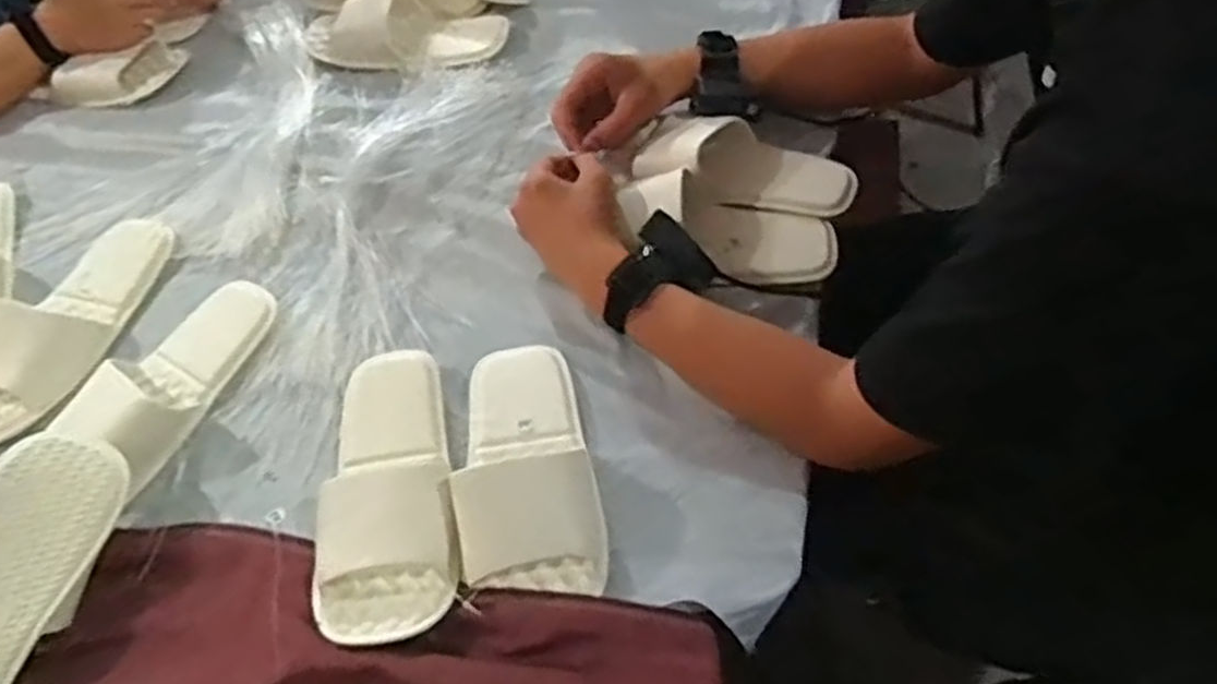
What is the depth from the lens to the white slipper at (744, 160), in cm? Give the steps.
Opposite edges: (646, 138), (855, 196)
Actual span across the line of sight ≈ 19.5 cm
Span in pixels = √((855 − 646)² + (196 − 138)²) = 217 px
Focal length ≈ 870 px
Depth = focal length × actual span / span in pixels = 870 × 19.5 / 217 = 78.2 cm
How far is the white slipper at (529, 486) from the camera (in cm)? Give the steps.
Opposite edges: (506, 349), (540, 591)
Actual span across the line of sight ≈ 17.6 cm
Span in pixels = √((540 − 506)² + (591 − 349)²) = 244 px
Depth = focal length × actual span / span in pixels = 870 × 17.6 / 244 = 62.8 cm
